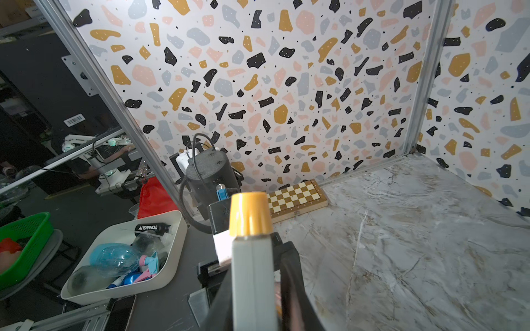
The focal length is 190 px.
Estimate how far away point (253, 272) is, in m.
0.06
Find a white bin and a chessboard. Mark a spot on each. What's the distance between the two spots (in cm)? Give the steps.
White bin: at (113, 235), depth ≈ 74.8 cm
Chessboard: at (295, 200), depth ≈ 70.7 cm
Gap in the image plane ≈ 74.0 cm
Depth gap = 74.8 − 70.7 = 4.1 cm
Distance = √(gap in the image plane² + depth gap²) = √(74.0² + 4.1²) = 74.1 cm
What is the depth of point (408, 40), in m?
0.61
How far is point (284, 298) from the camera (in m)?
0.08
